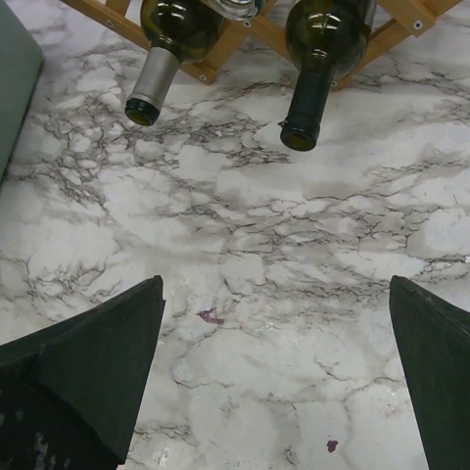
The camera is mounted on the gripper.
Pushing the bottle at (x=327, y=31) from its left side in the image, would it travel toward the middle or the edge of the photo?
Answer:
the edge
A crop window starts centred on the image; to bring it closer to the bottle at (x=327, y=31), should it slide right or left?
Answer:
right
